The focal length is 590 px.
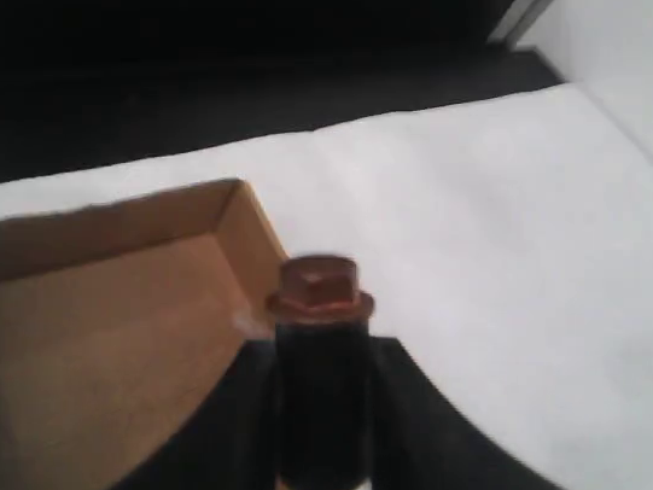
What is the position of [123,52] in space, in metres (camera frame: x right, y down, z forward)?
(-0.136, -0.129, 0.393)

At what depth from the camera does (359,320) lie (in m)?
0.103

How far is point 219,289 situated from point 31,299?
9.2 centimetres

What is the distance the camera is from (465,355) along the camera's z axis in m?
0.375

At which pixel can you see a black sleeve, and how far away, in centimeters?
(320, 403), 10.4 centimeters

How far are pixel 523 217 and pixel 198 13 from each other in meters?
0.288

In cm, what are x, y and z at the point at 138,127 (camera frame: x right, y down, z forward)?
(-11.8, -7.4, 37.0)

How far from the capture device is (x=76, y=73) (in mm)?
374

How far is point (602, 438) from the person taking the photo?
0.384 metres

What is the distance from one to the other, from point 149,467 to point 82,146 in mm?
308

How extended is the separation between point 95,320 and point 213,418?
0.226m

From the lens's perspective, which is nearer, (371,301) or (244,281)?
(371,301)

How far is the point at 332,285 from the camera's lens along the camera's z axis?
0.340 ft

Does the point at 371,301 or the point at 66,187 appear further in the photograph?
the point at 66,187

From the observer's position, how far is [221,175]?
1.222 feet

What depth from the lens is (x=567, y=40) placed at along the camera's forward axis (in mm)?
625

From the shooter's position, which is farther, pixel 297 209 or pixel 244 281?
pixel 297 209

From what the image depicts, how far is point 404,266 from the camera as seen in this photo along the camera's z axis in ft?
1.299
